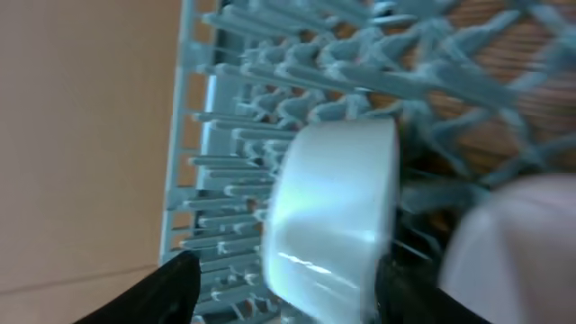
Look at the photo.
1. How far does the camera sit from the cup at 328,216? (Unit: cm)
12.1 cm
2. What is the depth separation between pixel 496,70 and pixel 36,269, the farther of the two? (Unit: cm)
26.1 cm
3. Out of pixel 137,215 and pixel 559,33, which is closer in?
pixel 559,33
